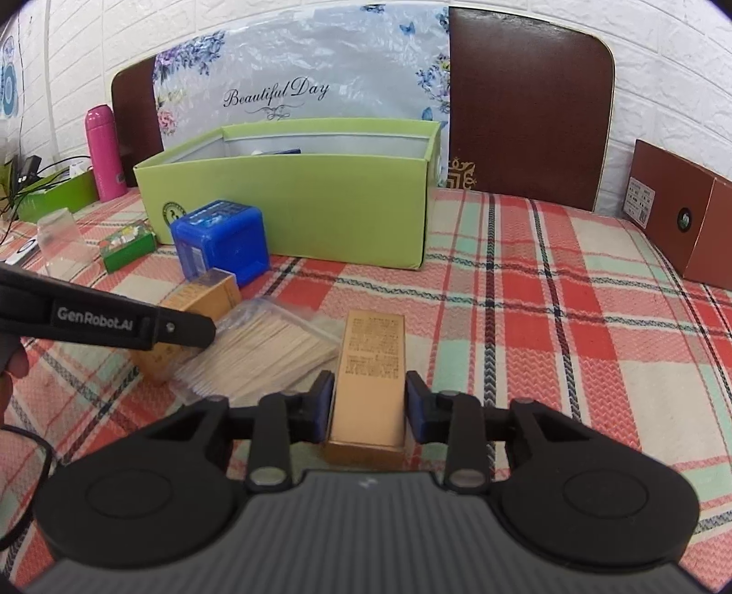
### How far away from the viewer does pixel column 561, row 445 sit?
61 millimeters.

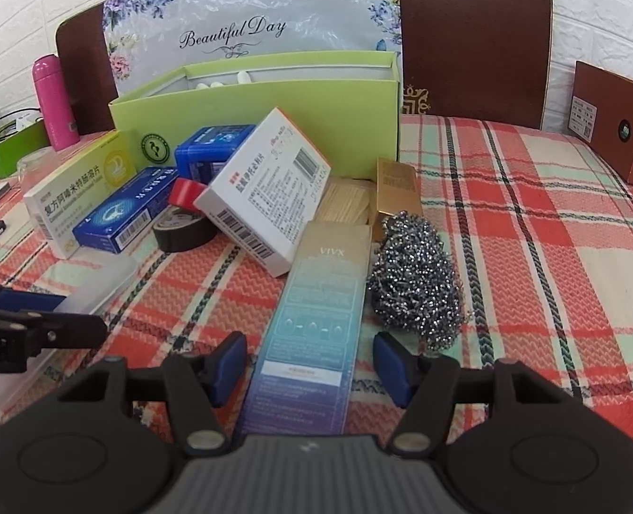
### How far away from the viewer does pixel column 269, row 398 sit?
113 millimeters.

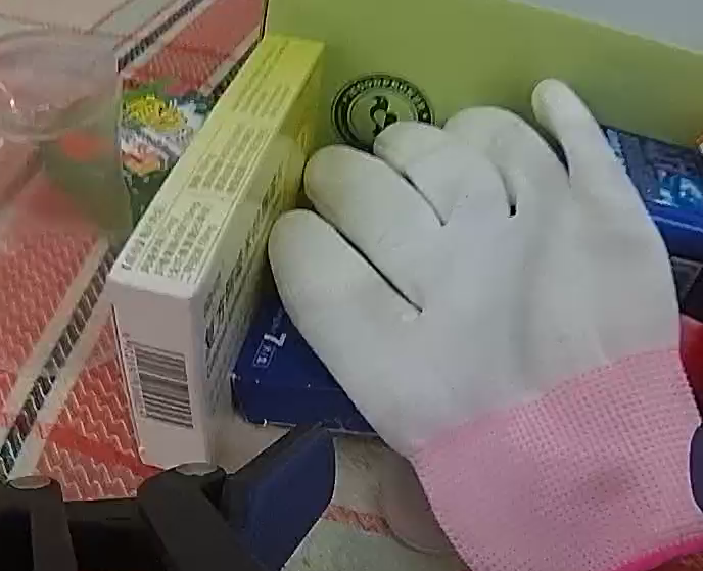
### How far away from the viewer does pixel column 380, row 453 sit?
202 millimeters.

